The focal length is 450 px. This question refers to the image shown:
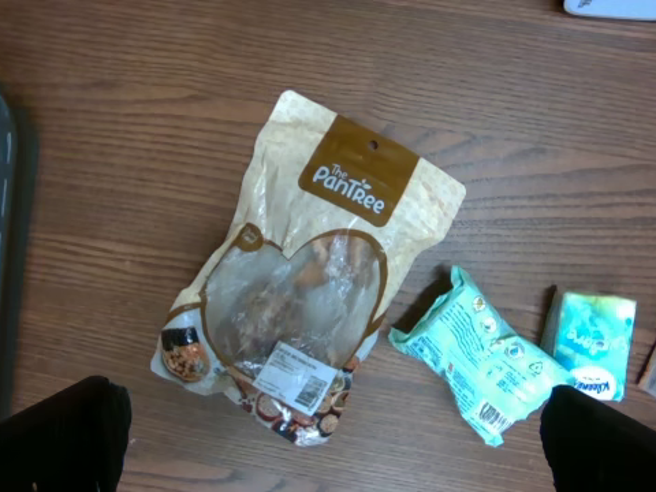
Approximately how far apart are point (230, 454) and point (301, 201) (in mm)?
206

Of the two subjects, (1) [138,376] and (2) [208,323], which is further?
(1) [138,376]

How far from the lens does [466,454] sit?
338 mm

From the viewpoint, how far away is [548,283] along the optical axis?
333mm

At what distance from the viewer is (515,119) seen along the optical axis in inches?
13.07

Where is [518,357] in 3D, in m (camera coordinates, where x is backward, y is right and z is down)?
(-0.308, 0.133, 0.078)

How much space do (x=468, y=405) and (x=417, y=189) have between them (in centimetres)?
15.7

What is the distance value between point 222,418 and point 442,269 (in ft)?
0.676

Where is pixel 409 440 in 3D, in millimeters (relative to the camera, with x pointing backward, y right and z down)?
(-340, 63, 150)

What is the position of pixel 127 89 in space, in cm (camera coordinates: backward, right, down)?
(-34.3, -15.5, -12.1)

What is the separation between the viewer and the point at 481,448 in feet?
1.108

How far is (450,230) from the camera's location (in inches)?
13.20

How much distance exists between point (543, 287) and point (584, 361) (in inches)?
2.30

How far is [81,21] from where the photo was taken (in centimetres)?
34.4

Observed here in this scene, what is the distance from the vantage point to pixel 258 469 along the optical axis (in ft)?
1.133

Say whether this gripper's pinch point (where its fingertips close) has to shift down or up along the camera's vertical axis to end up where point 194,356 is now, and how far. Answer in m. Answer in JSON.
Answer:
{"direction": "down", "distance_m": 0.042}

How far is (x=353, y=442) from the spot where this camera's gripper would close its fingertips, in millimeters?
274

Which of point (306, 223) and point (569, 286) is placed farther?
point (569, 286)

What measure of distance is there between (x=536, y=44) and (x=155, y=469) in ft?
1.447

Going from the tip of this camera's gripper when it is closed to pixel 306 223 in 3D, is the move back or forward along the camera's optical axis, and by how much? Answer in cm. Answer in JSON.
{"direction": "forward", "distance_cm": 21.3}

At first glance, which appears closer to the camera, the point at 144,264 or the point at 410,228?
the point at 410,228

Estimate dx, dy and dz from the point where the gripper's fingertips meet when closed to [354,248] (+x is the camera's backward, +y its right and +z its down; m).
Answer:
(-0.215, 0.019, -0.032)

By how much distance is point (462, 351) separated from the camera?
0.989ft

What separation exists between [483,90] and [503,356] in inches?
7.70

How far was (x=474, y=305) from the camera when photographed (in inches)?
11.79
